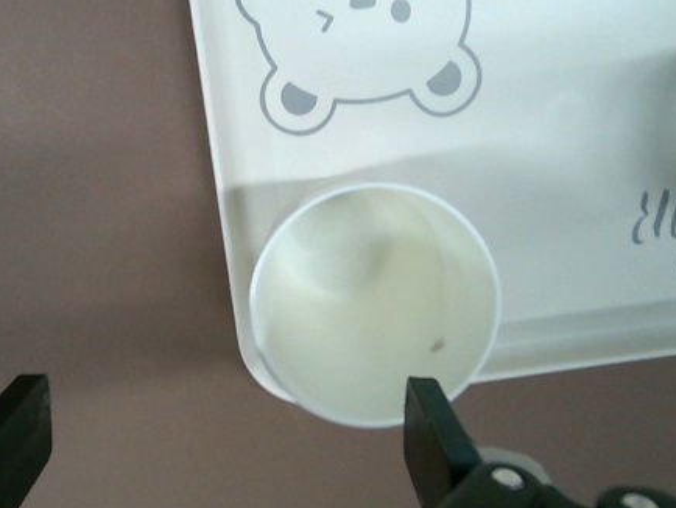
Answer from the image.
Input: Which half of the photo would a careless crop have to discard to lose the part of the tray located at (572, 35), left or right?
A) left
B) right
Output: B) right
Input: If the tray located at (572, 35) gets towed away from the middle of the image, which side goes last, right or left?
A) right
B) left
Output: B) left
